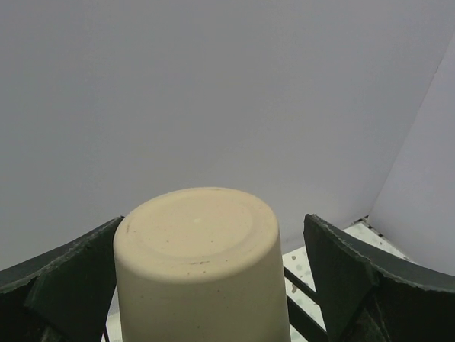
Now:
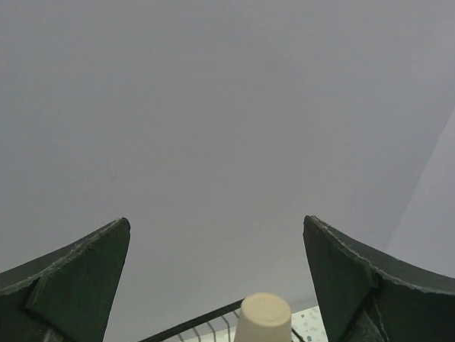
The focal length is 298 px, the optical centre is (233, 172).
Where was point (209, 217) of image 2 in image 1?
[110, 89]
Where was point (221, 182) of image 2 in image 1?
[119, 9]
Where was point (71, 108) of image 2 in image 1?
out of view
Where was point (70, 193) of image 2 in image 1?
out of view
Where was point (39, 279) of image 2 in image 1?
on the gripper
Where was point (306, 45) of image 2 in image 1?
out of view
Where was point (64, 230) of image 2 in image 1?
out of view
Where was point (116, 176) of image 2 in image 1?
out of view
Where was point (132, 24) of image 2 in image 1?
out of view
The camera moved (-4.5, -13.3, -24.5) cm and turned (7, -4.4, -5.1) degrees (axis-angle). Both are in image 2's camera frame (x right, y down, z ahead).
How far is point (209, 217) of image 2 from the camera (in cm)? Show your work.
Same point in image 1: (110, 89)
Lens distortion: small
Without the rotation = (110, 89) rotated by (-7, 4.4, 5.1) degrees = (145, 120)
Disparity in y = 120 − 217 = -97 px
Pixels from centre = 120 − 172 = -52 px
Depth = (focal length × move down − pixels from centre × move ahead) / disparity = (298 × (-13.3) − (-52) × (-24.5)) / (-97) = (-3963.4 − 1274) / (-97) = -5237.4 / (-97) = 54.0 cm
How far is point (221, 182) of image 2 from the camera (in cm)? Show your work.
Same point in image 1: (119, 9)
Lens distortion: small
Without the rotation = (119, 9) rotated by (-7, 4.4, 5.1) degrees = (162, 49)
Disparity in y = 49 − 182 = -133 px
Pixels from centre = 49 − 172 = -123 px
Depth = (focal length × move down − pixels from centre × move ahead) / disparity = (298 × (-13.3) − (-123) × (-24.5)) / (-133) = (-3963.4 − 3013.5) / (-133) = -6976.9 / (-133) = 52.5 cm
